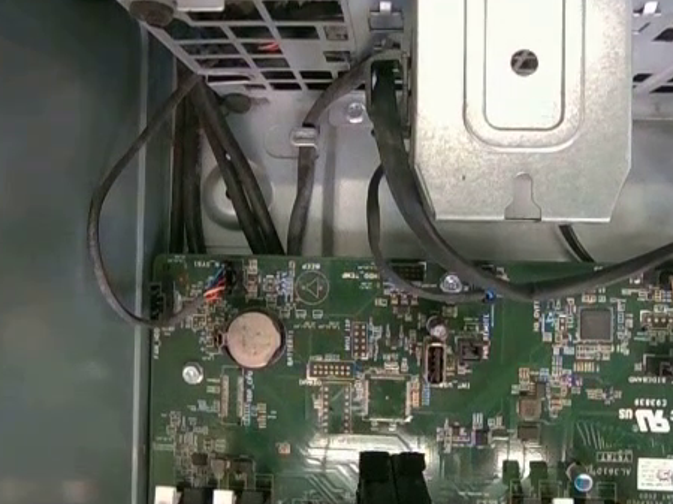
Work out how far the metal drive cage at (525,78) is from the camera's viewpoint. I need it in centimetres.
13.1
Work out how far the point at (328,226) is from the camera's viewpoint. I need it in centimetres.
23.2
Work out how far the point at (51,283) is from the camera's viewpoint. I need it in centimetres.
16.4
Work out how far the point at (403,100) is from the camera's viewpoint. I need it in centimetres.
15.4
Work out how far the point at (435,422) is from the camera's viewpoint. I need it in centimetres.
21.3
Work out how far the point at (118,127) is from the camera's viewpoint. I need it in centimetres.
20.0
